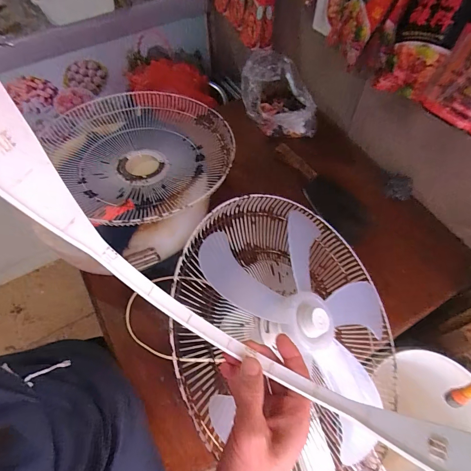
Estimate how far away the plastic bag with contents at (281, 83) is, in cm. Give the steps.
Edges: (270, 49), (270, 135)
Real size ~ 25.6 cm
Apparent size = 135 - 49 = 86 px
Focal length ~ 310 px
Depth = focal length * real size / apparent size = 310 * 25.6 / 86 = 92.3 cm
